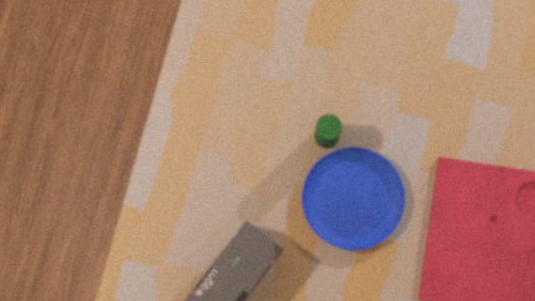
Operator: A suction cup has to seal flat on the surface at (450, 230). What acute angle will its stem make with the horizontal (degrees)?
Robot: 90°
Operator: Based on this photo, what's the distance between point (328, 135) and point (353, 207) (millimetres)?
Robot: 110 mm
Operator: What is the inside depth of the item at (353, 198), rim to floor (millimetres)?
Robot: 11 mm
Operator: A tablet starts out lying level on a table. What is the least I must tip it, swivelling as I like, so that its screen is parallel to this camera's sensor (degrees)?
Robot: 9°
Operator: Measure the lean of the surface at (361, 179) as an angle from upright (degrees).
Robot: 90°
